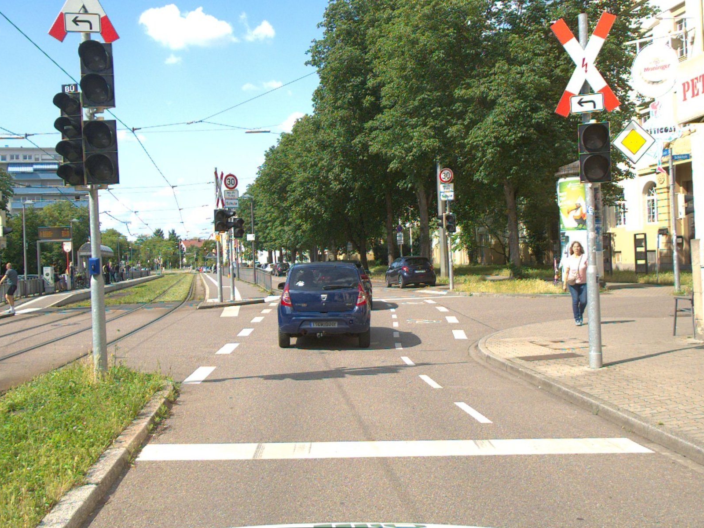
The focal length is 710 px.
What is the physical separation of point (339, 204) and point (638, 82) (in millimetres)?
37267

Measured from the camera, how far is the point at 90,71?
27.6ft

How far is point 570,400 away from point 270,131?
3110cm

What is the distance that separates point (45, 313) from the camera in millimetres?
25846

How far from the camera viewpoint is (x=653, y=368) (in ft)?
29.7

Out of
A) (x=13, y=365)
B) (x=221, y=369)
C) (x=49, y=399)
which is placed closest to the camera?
(x=49, y=399)

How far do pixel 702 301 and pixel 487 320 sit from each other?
6.45 m

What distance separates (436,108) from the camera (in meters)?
28.8

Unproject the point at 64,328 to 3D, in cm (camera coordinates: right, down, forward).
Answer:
(-739, 159, 1806)

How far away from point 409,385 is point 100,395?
3.76m

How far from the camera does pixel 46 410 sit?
22.9ft

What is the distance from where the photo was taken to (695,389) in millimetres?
7660

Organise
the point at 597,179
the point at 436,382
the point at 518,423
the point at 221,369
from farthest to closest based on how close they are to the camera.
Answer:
the point at 597,179 > the point at 221,369 > the point at 436,382 > the point at 518,423

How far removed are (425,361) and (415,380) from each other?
1842 mm

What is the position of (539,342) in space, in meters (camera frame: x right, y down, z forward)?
(3.22, 1.29, 12.30)

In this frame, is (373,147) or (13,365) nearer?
(13,365)

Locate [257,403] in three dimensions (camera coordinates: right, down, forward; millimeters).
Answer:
(-1050, 1468, 7837)

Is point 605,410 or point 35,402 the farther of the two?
point 605,410

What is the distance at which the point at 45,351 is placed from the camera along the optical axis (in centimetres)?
1304

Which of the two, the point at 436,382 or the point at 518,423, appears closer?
the point at 518,423

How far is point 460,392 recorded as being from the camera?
8.63m

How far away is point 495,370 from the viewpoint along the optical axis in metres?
10.3

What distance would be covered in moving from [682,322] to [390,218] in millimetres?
35886
